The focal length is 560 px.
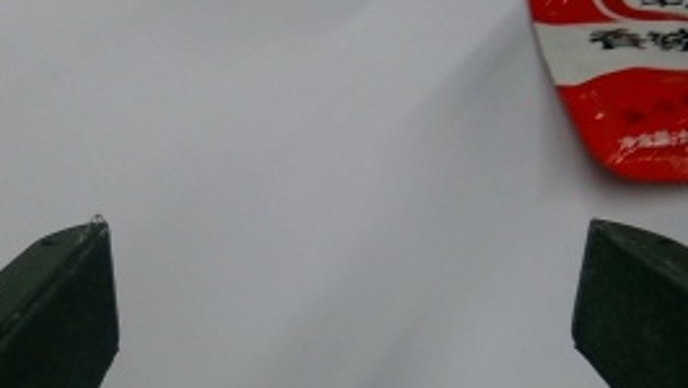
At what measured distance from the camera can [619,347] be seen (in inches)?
3.66

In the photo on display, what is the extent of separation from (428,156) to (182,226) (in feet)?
0.373

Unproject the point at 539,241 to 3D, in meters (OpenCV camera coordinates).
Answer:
(0.076, 0.019, 0.228)

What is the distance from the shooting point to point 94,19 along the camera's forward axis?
13.27 inches

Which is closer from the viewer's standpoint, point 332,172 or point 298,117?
point 332,172

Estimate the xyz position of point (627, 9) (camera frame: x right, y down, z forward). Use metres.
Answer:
(0.152, -0.100, 0.323)

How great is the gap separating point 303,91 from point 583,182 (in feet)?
0.447

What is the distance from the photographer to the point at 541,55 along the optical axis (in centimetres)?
30.1

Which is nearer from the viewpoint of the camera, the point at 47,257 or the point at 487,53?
the point at 47,257

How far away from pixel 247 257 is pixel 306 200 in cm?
3.7

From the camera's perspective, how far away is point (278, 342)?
0.201 meters

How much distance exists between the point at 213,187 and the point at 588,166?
16.3 cm

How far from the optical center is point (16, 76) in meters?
0.305

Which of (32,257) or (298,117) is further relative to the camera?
(298,117)

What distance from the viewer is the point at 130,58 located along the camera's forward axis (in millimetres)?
311

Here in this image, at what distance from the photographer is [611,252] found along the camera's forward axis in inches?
3.69

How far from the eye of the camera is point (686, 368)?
0.262 feet

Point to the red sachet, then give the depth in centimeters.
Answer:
(686,34), 30.0 centimeters
